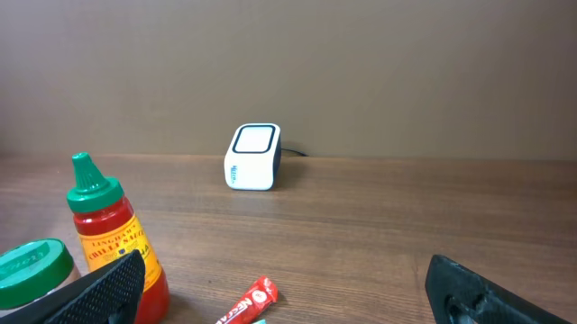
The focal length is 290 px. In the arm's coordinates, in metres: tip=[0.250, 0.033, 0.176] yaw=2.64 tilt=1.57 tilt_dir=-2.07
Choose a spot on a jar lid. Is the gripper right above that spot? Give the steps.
Jar lid: pixel (32, 265)
Going straight down, the gripper lands: below the picture
Gap right in the picture ≈ -0.238 m
Gap up in the picture ≈ 0.127 m
Picture right, in the arm's axes = (cos(yaw), sin(yaw)) = (cos(2.64), sin(2.64)) = (-0.877, 0.481)
Picture up, in the arm's axes = (-sin(yaw), cos(yaw)) = (-0.481, -0.877)
Move = gap right × picture right + gap up × picture up = -0.238 × (-0.877, 0.481) + 0.127 × (-0.481, -0.877) = (0.148, -0.226) m
Target = tip + move = (0.250, 0.033) + (0.148, -0.226) = (0.398, -0.193) m
Distance to move = √(0.148² + (-0.226)²) = 0.270 m
Lined up (within 0.02 m)? 0.270 ≥ 0.02, so no
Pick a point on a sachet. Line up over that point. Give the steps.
Sachet: pixel (245, 309)
Going straight down, the gripper lands: below the picture
Gap right in the picture ≈ -0.052 m
Gap up in the picture ≈ 0.126 m
Picture right, in the arm's axes = (cos(yaw), sin(yaw)) = (cos(2.64), sin(2.64)) = (-0.877, 0.481)
Picture up, in the arm's axes = (-sin(yaw), cos(yaw)) = (-0.481, -0.877)
Move = gap right × picture right + gap up × picture up = -0.052 × (-0.877, 0.481) + 0.126 × (-0.481, -0.877) = (-0.015, -0.136) m
Target = tip + move = (0.250, 0.033) + (-0.015, -0.136) = (0.235, -0.103) m
Distance to move = √((-0.015)² + (-0.136)²) = 0.137 m
Lined up already (within 0.02 m)? 0.137 ≥ 0.02, so no
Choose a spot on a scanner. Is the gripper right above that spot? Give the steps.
Scanner: pixel (251, 157)
Going straight down, the gripper lands: below the picture
Gap right in the picture ≈ -0.073 m
Gap up in the picture ≈ 0.397 m
Picture right, in the arm's axes = (cos(yaw), sin(yaw)) = (cos(2.64), sin(2.64)) = (-0.877, 0.481)
Picture up, in the arm's axes = (-sin(yaw), cos(yaw)) = (-0.481, -0.877)
Move = gap right × picture right + gap up × picture up = -0.073 × (-0.877, 0.481) + 0.397 × (-0.481, -0.877) = (-0.127, -0.383) m
Target = tip + move = (0.250, 0.033) + (-0.127, -0.383) = (0.123, -0.350) m
Distance to move = √((-0.127)² + (-0.383)²) = 0.404 m
Lined up (within 0.02 m)? 0.404 ≥ 0.02, so no
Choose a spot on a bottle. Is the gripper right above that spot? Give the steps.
Bottle: pixel (114, 238)
Going straight down, the gripper lands: below the picture
Gap right in the picture ≈ -0.151 m
Gap up in the picture ≈ 0.121 m
Picture right, in the arm's axes = (cos(yaw), sin(yaw)) = (cos(2.64), sin(2.64)) = (-0.877, 0.481)
Picture up, in the arm's axes = (-sin(yaw), cos(yaw)) = (-0.481, -0.877)
Move = gap right × picture right + gap up × picture up = -0.151 × (-0.877, 0.481) + 0.121 × (-0.481, -0.877) = (0.074, -0.179) m
Target = tip + move = (0.250, 0.033) + (0.074, -0.179) = (0.324, -0.146) m
Distance to move = √(0.074² + (-0.179)²) = 0.194 m
Lined up (within 0.02 m)? 0.194 ≥ 0.02, so no
